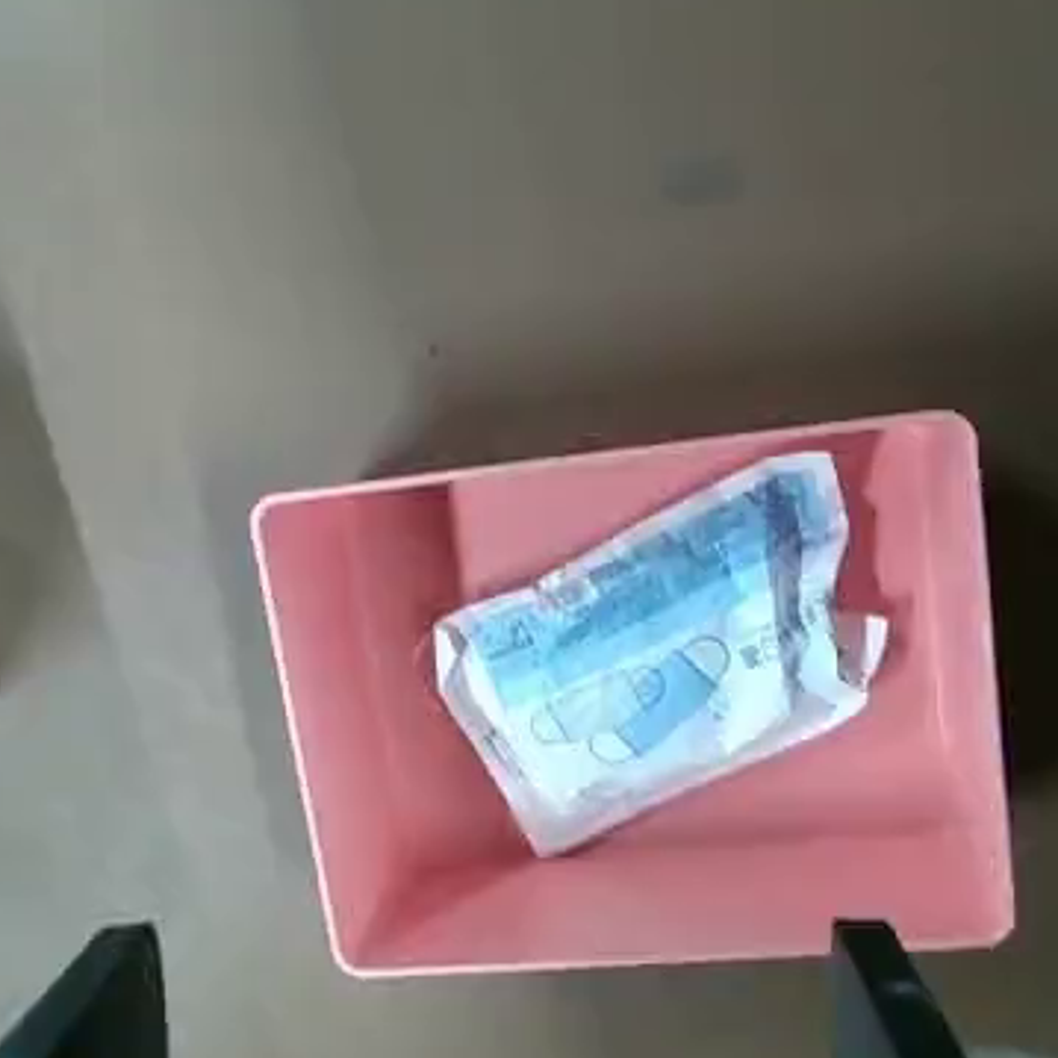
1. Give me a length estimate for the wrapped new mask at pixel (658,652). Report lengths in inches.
About 8.3 inches, I think.
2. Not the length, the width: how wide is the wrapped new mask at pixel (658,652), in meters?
About 0.138 meters, judging by the image.
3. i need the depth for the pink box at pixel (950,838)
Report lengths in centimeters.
Looks like 58.8 centimeters.
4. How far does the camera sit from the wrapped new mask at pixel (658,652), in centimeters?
58.2 centimeters or so.
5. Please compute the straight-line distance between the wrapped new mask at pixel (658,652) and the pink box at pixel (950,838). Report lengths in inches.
Looks like 7.1 inches.
